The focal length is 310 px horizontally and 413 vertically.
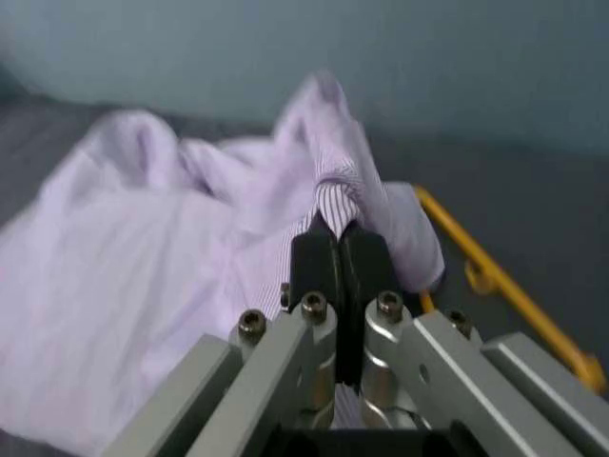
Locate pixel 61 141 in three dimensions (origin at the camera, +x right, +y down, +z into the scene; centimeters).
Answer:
(-58.6, -16.1, 76.0)

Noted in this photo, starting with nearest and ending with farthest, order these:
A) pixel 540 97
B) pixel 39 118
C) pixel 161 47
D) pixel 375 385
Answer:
pixel 375 385 → pixel 540 97 → pixel 161 47 → pixel 39 118

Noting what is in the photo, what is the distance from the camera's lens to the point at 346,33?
0.46 meters

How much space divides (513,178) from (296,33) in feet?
1.15

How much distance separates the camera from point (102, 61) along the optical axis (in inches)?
30.68

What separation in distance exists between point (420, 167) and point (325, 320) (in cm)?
38.7

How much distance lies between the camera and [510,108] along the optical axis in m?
0.41

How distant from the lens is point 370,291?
10.0 centimetres

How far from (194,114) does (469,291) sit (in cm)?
63.6

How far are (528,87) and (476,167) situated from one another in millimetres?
93

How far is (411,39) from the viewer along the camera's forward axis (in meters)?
0.42

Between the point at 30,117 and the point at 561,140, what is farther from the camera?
the point at 30,117

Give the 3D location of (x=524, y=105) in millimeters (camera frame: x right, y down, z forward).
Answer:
(293, -121, 400)

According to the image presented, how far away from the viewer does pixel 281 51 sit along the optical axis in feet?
1.74

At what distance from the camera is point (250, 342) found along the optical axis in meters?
0.09

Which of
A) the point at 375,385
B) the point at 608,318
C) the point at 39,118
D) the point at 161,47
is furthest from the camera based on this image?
the point at 39,118

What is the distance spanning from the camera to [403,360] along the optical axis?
84 mm

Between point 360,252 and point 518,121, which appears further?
point 518,121

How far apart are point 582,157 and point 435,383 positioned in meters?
0.46

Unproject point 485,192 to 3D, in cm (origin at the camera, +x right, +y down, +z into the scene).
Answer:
(22.9, -3.4, 38.1)

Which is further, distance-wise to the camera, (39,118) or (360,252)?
(39,118)

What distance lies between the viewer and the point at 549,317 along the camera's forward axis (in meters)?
0.28

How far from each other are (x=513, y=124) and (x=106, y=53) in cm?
86.2
